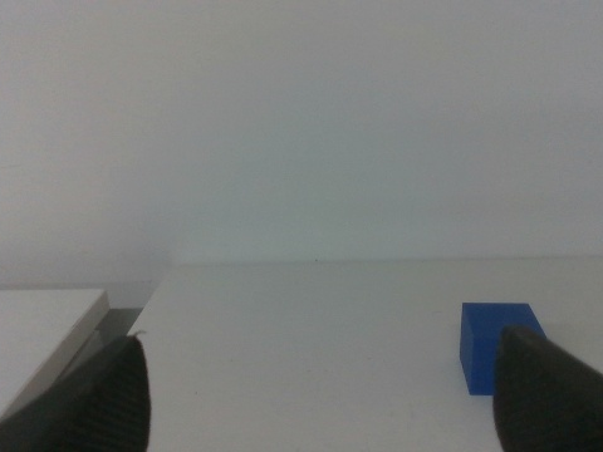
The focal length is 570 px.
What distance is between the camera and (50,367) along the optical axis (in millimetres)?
492

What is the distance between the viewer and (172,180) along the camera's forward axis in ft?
2.045

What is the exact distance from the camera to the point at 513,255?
0.634 m

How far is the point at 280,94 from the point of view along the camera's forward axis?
1.911ft

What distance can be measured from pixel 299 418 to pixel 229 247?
11.07 inches

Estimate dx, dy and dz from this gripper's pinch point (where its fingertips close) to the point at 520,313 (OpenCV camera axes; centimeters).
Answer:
(16.2, 3.5, 31.4)

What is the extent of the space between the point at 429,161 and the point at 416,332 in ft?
0.627

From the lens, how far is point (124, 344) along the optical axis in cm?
11.1

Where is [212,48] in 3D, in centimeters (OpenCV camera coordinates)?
(-8.8, -17.8, 57.0)

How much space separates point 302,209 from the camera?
0.626m

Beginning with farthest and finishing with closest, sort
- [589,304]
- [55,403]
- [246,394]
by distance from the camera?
1. [589,304]
2. [246,394]
3. [55,403]

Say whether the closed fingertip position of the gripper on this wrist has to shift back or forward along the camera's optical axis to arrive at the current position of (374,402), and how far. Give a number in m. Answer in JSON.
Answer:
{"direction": "forward", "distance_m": 0.299}

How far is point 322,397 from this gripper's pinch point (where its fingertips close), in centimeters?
32.1

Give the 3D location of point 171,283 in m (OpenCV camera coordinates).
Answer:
(-0.142, 0.063, 0.622)

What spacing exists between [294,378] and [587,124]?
39.1 cm

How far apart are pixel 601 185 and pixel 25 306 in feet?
1.997

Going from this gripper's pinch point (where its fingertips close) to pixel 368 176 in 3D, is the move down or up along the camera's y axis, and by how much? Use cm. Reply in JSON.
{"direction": "up", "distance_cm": 8.4}

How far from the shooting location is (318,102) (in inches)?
22.95

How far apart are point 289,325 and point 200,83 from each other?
26.2 centimetres

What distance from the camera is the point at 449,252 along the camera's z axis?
63.6 cm

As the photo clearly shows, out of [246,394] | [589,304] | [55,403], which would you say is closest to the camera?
[55,403]

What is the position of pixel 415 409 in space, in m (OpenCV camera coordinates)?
(0.081, 0.131, 0.407)

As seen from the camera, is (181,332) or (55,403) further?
(181,332)

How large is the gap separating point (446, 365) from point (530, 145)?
0.266m

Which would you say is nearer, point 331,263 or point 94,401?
point 94,401

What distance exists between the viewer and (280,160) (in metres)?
0.607
